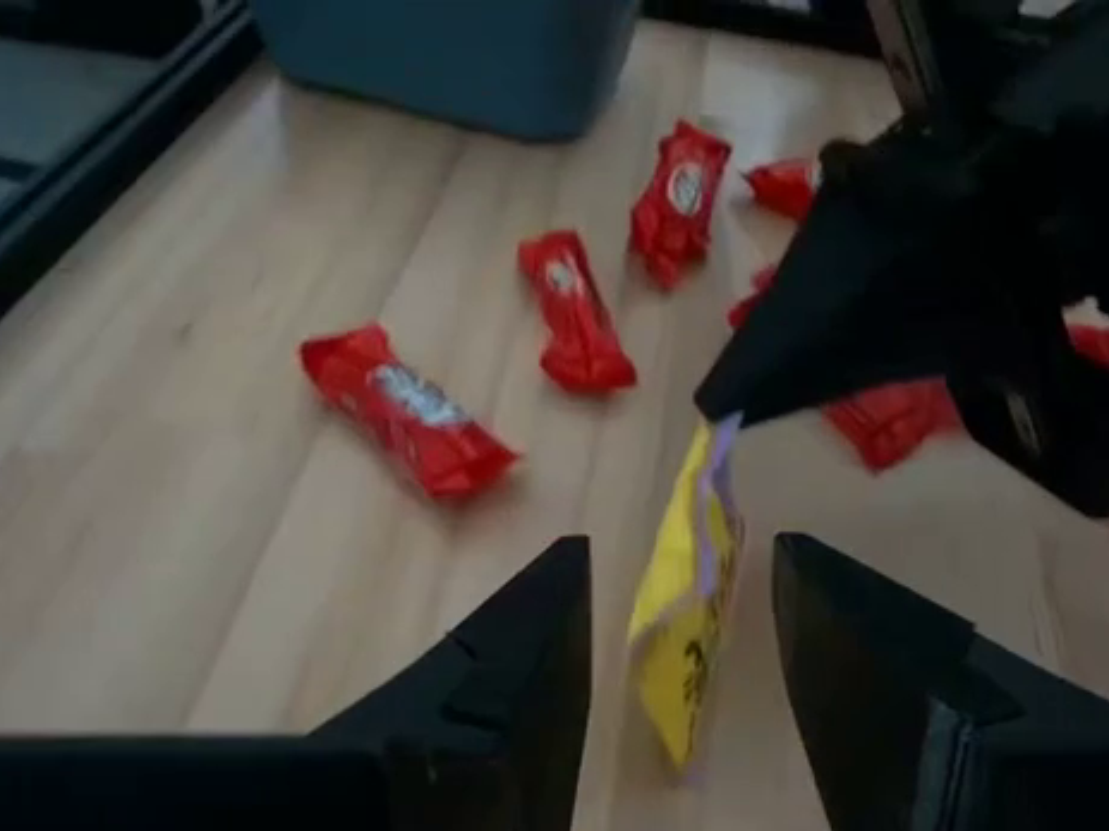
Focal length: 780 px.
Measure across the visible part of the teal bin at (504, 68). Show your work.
Real size ≈ 17.3 cm
Edge pixels: (283, 70), (619, 70)
Apparent size = 619 - 283 = 336 px
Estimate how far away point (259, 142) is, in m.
0.374
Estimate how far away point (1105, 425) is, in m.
0.208
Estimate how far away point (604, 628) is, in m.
0.234
